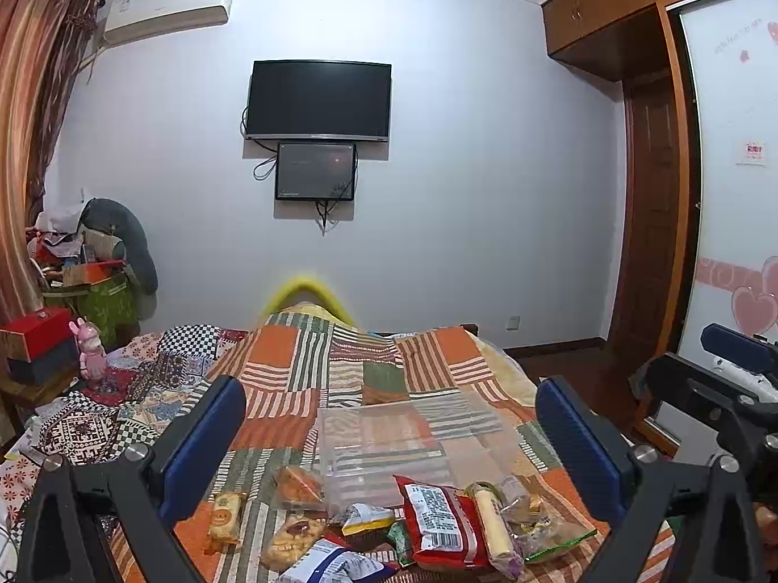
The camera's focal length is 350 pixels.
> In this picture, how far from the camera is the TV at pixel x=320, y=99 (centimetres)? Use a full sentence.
From the lens, the TV at pixel x=320, y=99 is about 155.7 cm away.
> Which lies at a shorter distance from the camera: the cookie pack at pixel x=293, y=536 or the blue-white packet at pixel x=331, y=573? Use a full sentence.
Of the two, the cookie pack at pixel x=293, y=536 and the blue-white packet at pixel x=331, y=573, the one nearest the camera is the blue-white packet.
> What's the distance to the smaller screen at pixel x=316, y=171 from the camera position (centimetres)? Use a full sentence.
Looking through the camera, the smaller screen at pixel x=316, y=171 is about 162.2 cm away.
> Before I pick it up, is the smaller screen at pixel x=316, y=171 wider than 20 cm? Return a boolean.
True
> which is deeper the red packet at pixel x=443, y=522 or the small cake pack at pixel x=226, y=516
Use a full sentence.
From the camera's viewpoint, the farther of the red packet at pixel x=443, y=522 and the small cake pack at pixel x=226, y=516 is the small cake pack.
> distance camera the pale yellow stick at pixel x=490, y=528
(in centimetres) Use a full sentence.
The z-distance from the camera to the pale yellow stick at pixel x=490, y=528 is 25.0 cm.
